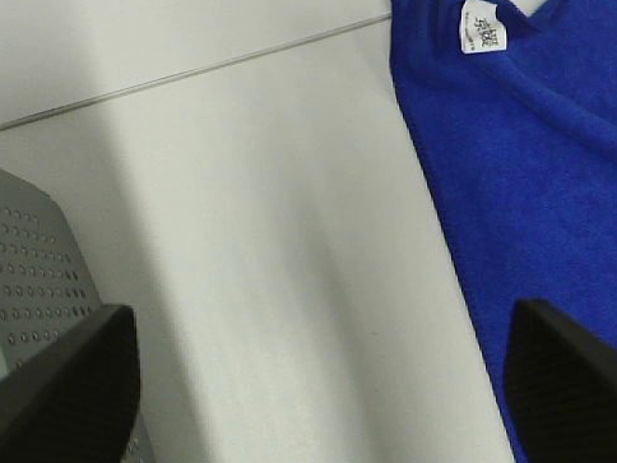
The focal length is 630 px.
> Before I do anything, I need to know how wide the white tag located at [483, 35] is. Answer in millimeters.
Around 28 mm
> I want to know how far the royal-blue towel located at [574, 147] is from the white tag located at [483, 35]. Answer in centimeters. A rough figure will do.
Around 9 cm
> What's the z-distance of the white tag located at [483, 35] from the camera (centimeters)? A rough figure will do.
Around 40 cm
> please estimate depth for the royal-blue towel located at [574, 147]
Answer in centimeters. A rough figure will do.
Around 39 cm
